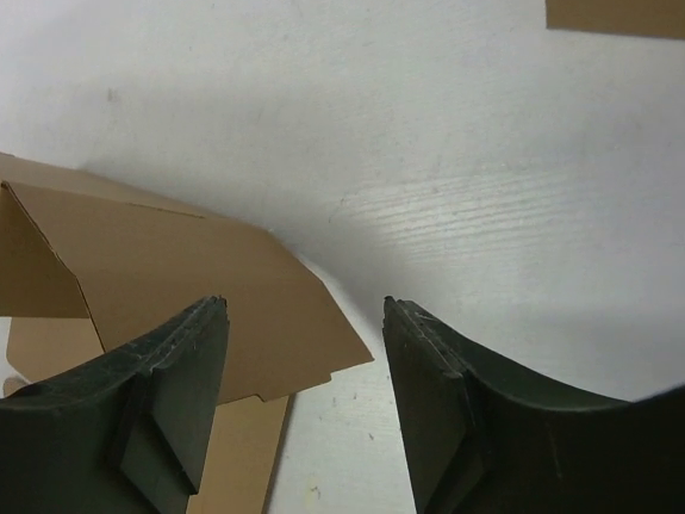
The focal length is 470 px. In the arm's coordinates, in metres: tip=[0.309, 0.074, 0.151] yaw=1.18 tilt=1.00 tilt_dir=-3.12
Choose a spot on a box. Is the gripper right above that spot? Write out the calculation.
Box: at (88, 258)
Where the gripper would land: (434, 261)
Error right in the image ≈ -0.096 m
Error up in the image ≈ 0.006 m
Image right, in the arm's axes = (cos(yaw), sin(yaw)) = (cos(1.18), sin(1.18)) = (0.381, 0.925)
Image up, in the arm's axes = (-sin(yaw), cos(yaw)) = (-0.925, 0.381)
Move = error right * image right + error up * image up = -0.096 * (0.381, 0.925) + 0.006 * (-0.925, 0.381) = (-0.042, -0.087) m
New position = tip + move = (0.309, 0.074) + (-0.042, -0.087) = (0.267, -0.013) m
Length of the move = sqrt((-0.042)^2 + (-0.087)^2) = 0.097 m
Lined up (within 0.02 m)? 0.097 >= 0.02, so no
